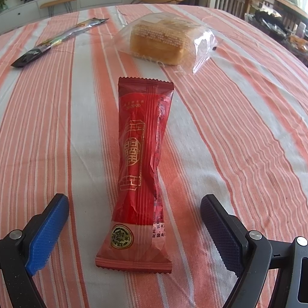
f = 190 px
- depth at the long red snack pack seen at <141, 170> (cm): 10
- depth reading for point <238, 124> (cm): 17
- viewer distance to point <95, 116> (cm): 16
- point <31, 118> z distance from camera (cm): 15
